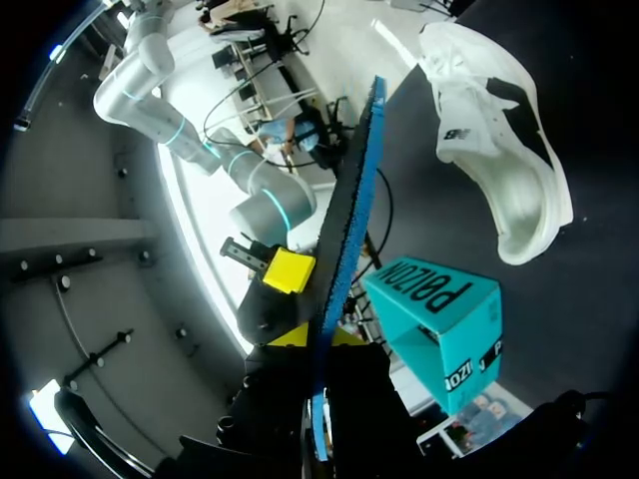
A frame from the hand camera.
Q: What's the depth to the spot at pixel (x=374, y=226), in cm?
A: Approximately 78.8 cm.
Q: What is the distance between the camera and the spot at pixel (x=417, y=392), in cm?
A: Approximately 219.7 cm.
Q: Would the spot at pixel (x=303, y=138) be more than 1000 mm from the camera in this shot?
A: Yes.
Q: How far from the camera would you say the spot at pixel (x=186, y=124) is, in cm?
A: Approximately 39.0 cm.
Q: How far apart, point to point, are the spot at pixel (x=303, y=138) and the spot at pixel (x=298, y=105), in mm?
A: Approximately 1662 mm.
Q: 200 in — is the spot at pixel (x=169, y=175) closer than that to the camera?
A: Yes.
